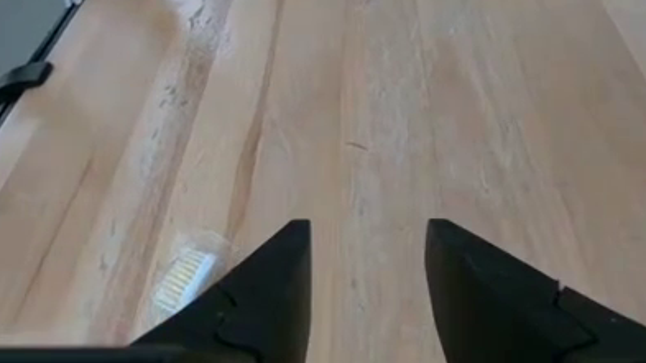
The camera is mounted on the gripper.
> I'm trying to tell which is farther from the camera, the surface at (411, 280) or the surface at (295, 326).
surface at (411, 280)
> I want to know how far the surface at (290, 158) is from the camera. I need it in millimetres. Just the number.
272
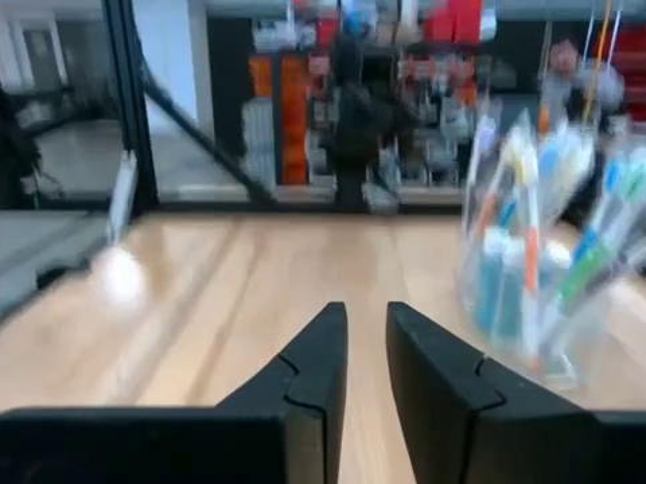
> I'm trying to tell which is farther from the camera, the surface at (77, 202) or the surface at (252, 272).
surface at (77, 202)
> I want to know how far the surface at (117, 457) is from the camera. I need it in millimetres. Just the number.
36
